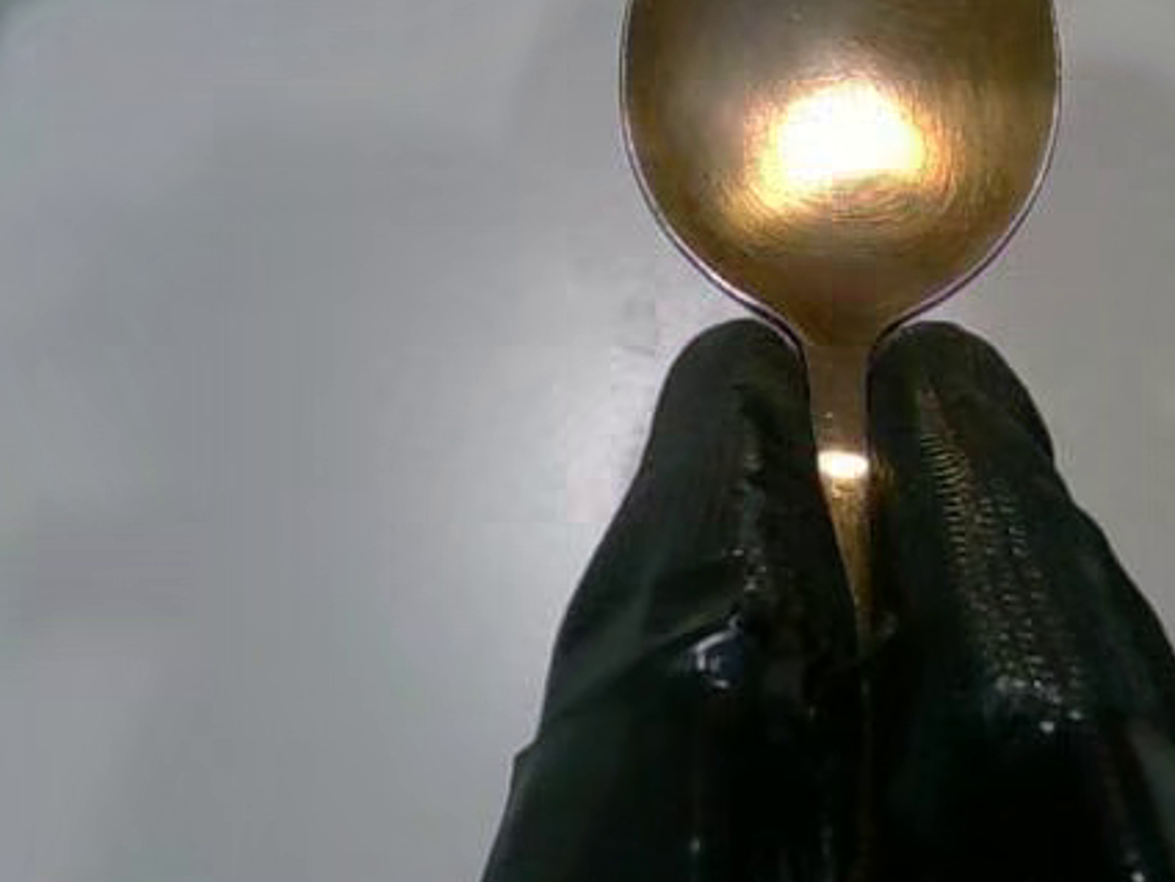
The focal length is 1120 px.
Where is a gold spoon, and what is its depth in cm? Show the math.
Location: (841, 37)
Edges: (620, 95), (1004, 243)
Size in pixels = √((1004 − 620)² + (243 − 95)²) = 412 px
True size ≈ 4.2 cm
Depth = focal length × true size / size in pixels = 1120 × 4.2 / 412 = 11.4 cm
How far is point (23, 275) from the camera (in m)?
0.161
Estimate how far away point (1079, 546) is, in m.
0.071
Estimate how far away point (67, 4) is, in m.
0.195
